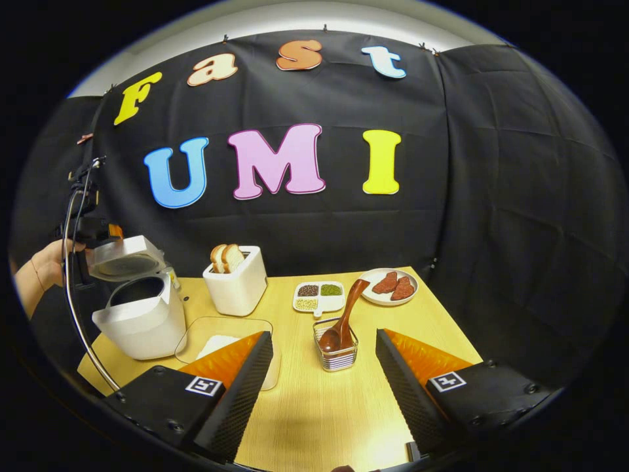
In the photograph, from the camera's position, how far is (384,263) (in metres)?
0.921

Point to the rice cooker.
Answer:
(139, 318)

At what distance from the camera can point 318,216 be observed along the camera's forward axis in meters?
0.830

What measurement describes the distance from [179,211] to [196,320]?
596 mm

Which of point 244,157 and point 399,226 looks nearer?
point 244,157

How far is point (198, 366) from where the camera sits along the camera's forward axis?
8.0 cm

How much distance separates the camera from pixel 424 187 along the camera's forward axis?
0.814 m

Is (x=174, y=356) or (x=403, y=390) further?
(x=174, y=356)

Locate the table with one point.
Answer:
[320,406]

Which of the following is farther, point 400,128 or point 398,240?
point 398,240

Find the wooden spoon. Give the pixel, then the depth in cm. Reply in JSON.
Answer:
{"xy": [341, 326], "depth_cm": 37.4}

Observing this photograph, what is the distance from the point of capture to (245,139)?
70.4cm

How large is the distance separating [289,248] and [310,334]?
0.457 meters

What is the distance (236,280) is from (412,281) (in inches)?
21.54

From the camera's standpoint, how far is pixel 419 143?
0.748 meters

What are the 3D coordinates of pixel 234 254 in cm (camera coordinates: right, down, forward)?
(-23.9, 6.2, 59.4)

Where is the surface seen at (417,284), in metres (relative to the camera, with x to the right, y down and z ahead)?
(0.324, 0.174, 0.591)

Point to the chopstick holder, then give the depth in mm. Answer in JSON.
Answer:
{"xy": [335, 354], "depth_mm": 332}

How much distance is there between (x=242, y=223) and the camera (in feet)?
2.694

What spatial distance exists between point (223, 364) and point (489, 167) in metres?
0.989

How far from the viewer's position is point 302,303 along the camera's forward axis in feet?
1.967
